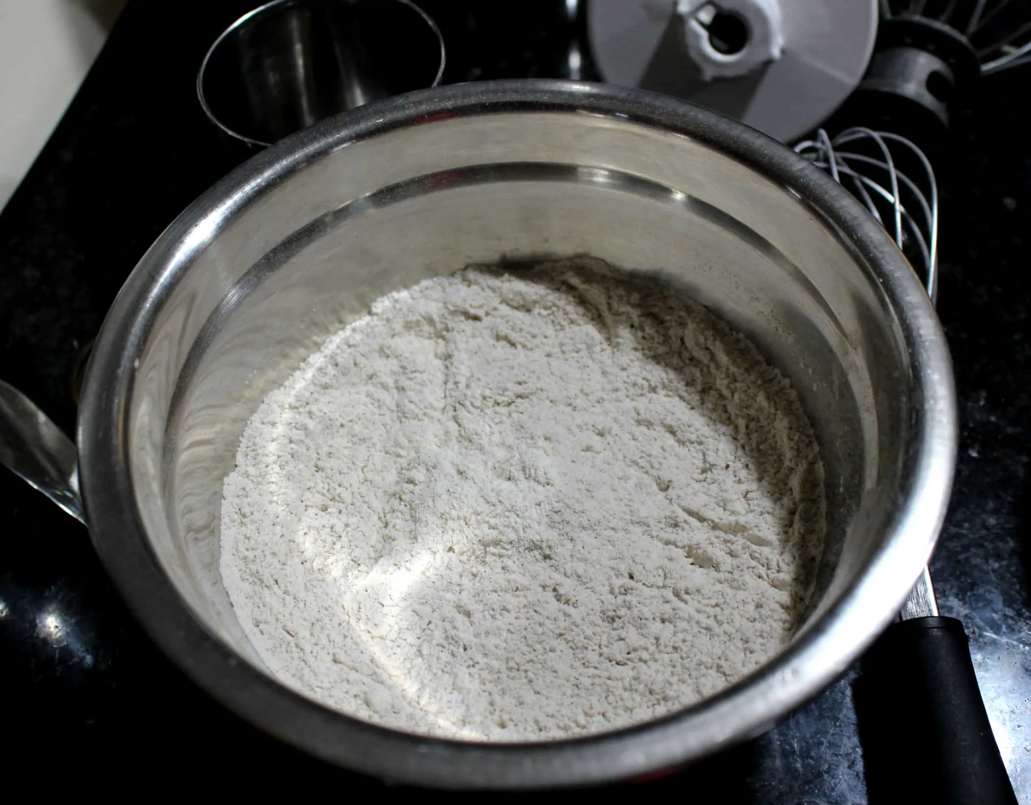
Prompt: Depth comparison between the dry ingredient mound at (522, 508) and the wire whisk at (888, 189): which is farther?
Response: The wire whisk.

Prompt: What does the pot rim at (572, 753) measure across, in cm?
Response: 22.3 centimetres.

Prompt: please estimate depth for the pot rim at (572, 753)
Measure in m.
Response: 0.339 metres.

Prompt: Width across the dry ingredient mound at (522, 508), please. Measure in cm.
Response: 18.6 centimetres.

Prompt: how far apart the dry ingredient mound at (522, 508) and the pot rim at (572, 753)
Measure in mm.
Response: 117 millimetres.

